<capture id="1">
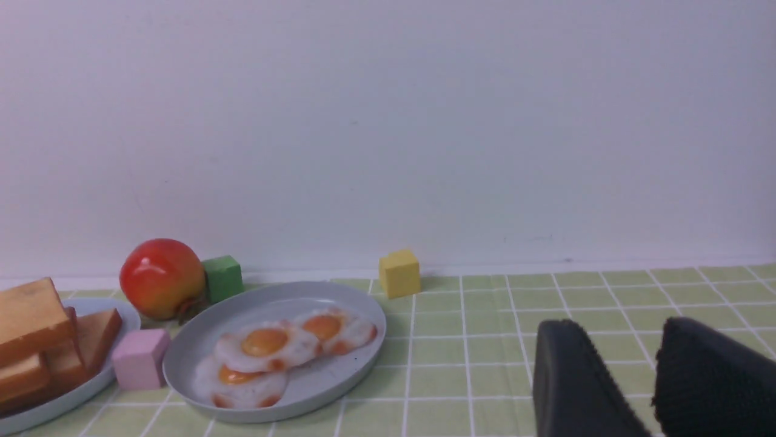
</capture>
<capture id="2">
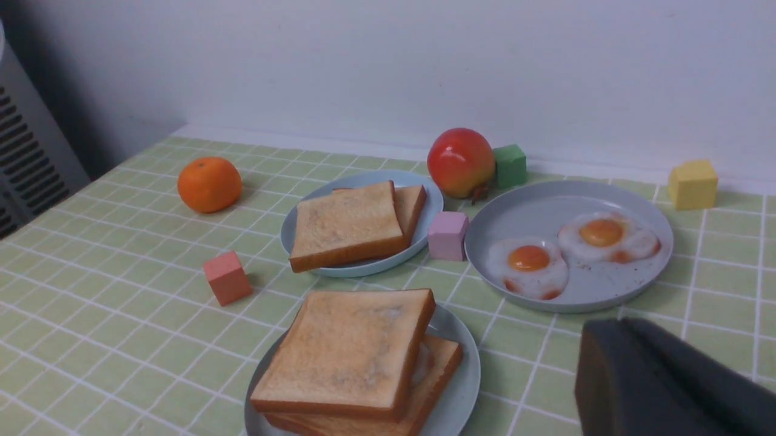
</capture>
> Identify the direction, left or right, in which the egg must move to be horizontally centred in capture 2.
Left.
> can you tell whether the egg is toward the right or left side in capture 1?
Left.
